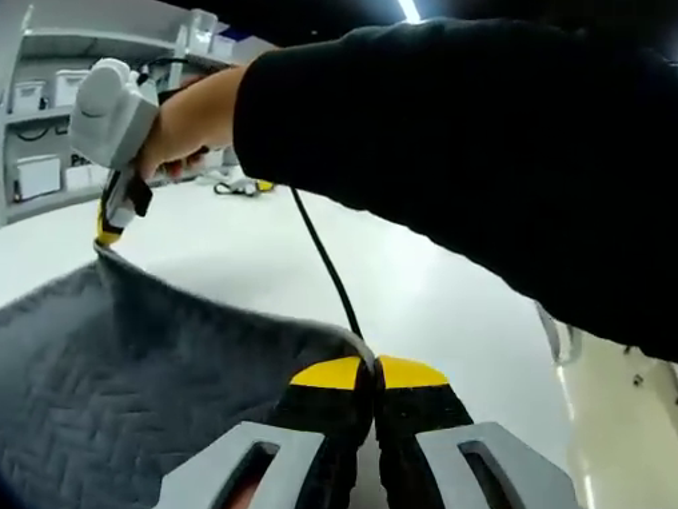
Which one is closer up, the spot at 146,154 or the spot at 222,152?
[A] the spot at 146,154
[B] the spot at 222,152
[A] the spot at 146,154
How far is the spot at 339,0 from me, looking through this camera?
[A] 2300 millimeters
[B] 994 millimeters
[C] 1512 millimeters
[A] 2300 millimeters
Could you estimate how far the spot at 351,4 is from the camera?
[A] 3473 millimeters
[B] 2399 millimeters
[C] 5028 millimeters
[B] 2399 millimeters
Quick one: depth of the spot at 466,350?
[A] 194 millimeters
[B] 1852 millimeters
[C] 873 millimeters
[D] 411 millimeters
[A] 194 millimeters
Report the depth value at the spot at 457,349.
[A] 196 millimeters
[B] 335 millimeters
[A] 196 millimeters
How far from the camera would you say the spot at 199,128 is?
[A] 340 millimeters
[B] 174 millimeters
[B] 174 millimeters
